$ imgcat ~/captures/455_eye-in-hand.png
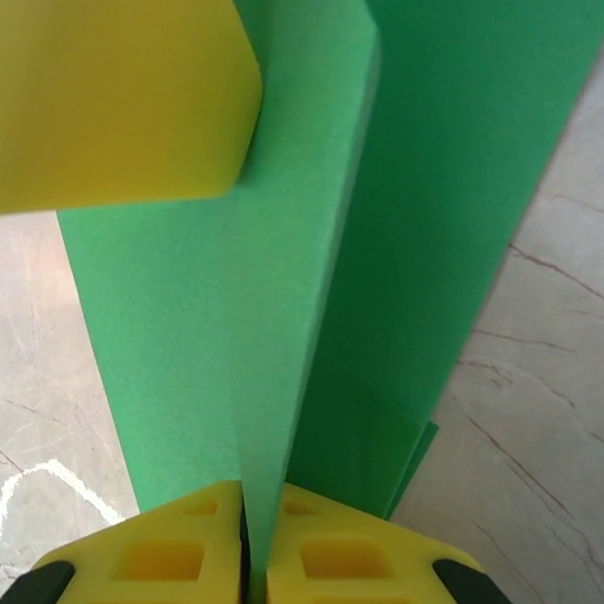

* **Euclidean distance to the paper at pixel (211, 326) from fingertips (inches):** 1.3
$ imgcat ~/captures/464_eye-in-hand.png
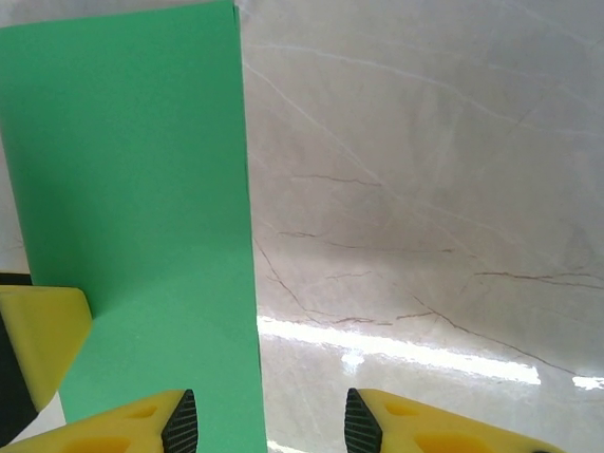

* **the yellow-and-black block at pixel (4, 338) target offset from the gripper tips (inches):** left by 2.8, up by 0.2, forward by 0.8
